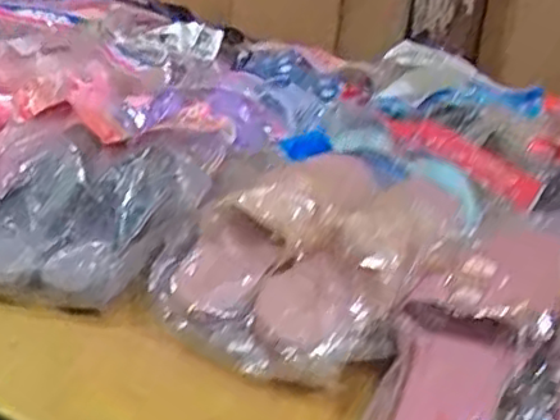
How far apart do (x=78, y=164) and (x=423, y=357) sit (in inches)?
13.20

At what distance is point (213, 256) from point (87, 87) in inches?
11.56

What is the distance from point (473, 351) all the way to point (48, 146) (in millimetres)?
404

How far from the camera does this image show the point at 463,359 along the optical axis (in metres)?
0.55

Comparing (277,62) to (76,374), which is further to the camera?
(277,62)

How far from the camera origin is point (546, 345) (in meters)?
0.53

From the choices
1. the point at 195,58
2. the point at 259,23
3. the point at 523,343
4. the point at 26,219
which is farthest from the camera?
the point at 259,23

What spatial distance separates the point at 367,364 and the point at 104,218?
247mm

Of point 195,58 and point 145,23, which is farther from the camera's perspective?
point 145,23

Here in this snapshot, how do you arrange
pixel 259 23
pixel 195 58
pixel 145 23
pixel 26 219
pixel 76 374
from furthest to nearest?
pixel 259 23, pixel 145 23, pixel 195 58, pixel 26 219, pixel 76 374

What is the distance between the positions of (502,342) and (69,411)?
1.005 feet

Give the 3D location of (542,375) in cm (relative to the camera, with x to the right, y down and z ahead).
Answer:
(17.4, 11.0, 53.6)

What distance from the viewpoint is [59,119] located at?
0.72 meters

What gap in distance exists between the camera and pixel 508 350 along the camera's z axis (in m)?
0.54

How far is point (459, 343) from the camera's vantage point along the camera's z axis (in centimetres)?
56.4

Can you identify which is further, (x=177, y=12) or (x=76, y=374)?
(x=177, y=12)

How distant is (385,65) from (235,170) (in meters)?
0.41

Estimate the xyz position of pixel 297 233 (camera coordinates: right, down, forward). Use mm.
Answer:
(14, 18, 620)

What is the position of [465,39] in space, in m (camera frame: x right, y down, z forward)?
(0.260, -0.239, 1.128)

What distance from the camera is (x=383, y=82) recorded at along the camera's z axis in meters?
1.07

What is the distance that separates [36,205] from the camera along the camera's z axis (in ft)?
2.23

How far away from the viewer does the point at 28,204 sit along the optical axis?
679 millimetres

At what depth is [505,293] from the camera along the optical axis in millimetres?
548
